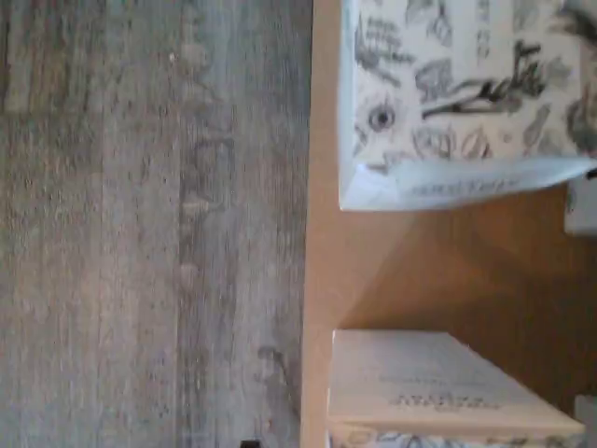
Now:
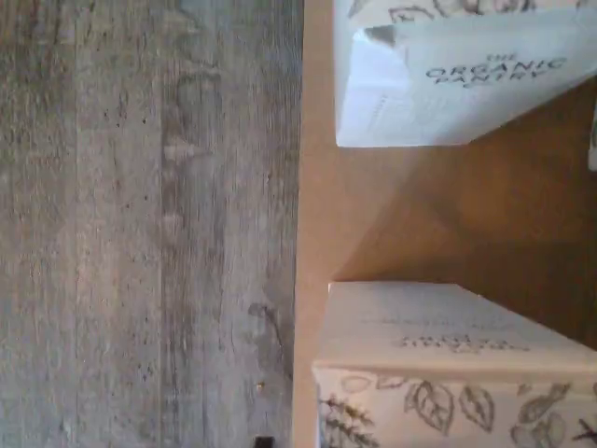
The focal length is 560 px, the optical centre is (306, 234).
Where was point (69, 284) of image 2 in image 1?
[93, 328]
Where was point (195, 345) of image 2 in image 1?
[208, 386]
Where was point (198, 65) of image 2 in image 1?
[214, 131]
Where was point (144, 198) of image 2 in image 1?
[163, 249]
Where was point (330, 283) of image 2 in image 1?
[335, 330]
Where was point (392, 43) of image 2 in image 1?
[385, 174]
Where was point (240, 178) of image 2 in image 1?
[250, 231]
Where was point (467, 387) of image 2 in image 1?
[447, 441]
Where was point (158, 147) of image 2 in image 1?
[176, 203]
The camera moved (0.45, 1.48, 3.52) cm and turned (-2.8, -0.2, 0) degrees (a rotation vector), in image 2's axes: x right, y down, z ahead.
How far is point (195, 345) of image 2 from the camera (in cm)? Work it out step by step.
Same point in image 1: (208, 386)
Lens distortion: small
With the camera's turn undone = (208, 386) rotated by (2.8, 0.2, 0) degrees = (211, 357)
Disparity in x = 211 - 195 = 16 px
Pixels from centre = 211 - 306 = -95 px
Depth = (focal length · move right - pixels from centre · move ahead) / disparity = (560 · 0.45 - (-95) · 3.52) / 16 = (252 - (-334.4)) / 16 = 586.4 / 16 = 36.6 cm
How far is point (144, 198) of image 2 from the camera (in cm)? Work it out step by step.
Same point in image 1: (163, 249)
Lens distortion: small
With the camera's turn undone = (163, 249) rotated by (2.8, 0.2, 0) degrees = (165, 222)
Disparity in y = 222 - 198 = 24 px
Pixels from centre = 222 - 234 = -12 px
Depth = (focal length · move down - pixels from centre · move ahead) / disparity = (560 · 1.48 - (-12) · 3.52) / 24 = (828.8 - (-42.24)) / 24 = 871.04 / 24 = 36.3 cm
